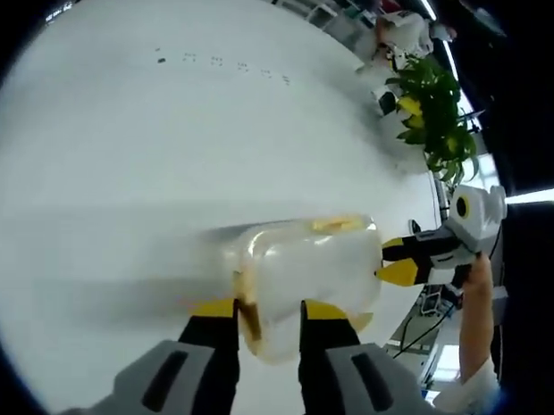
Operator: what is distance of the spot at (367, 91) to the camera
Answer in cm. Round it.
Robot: 55
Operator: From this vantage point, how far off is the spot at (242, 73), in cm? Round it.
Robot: 23
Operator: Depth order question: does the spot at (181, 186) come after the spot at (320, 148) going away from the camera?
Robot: No
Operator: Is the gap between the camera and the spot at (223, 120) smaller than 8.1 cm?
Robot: No
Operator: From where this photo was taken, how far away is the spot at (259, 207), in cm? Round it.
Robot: 20
